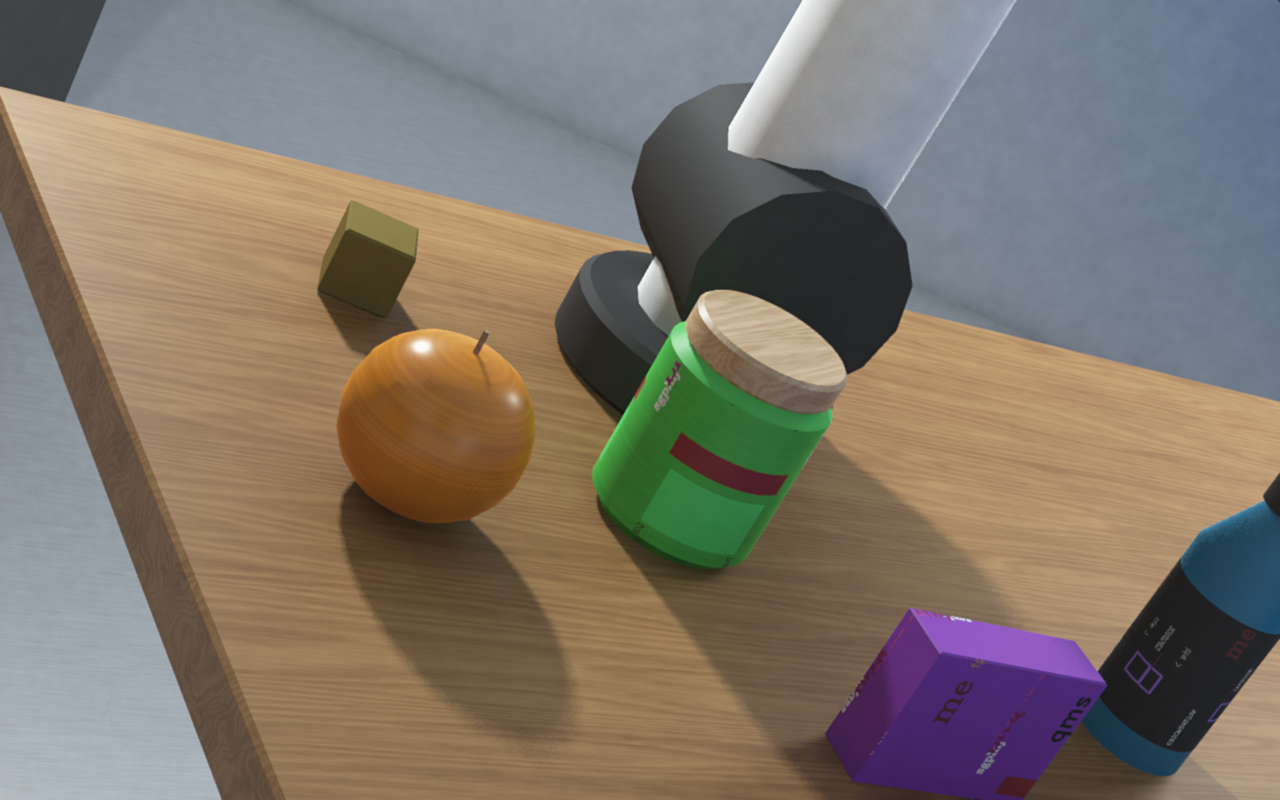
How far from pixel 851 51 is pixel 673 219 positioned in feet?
0.38

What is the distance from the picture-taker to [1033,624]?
1016mm

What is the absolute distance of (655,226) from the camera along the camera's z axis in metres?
1.01

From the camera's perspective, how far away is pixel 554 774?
0.73m

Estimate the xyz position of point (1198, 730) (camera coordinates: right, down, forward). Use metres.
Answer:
(0.247, 0.146, 0.936)

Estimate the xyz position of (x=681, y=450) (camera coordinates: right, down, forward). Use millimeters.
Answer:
(17, 21, 869)

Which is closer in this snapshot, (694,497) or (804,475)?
(694,497)

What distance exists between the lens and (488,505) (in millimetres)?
808

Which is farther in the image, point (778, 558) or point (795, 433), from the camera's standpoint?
point (778, 558)

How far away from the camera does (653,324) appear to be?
39.55 inches

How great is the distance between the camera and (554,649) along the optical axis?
0.79 metres

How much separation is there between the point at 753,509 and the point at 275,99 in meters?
2.71

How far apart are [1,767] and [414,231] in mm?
1112

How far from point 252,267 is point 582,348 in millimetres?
161

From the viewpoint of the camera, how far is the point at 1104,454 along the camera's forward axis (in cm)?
126.2

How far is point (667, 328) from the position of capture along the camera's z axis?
100.1 cm

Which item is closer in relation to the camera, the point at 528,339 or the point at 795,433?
the point at 795,433
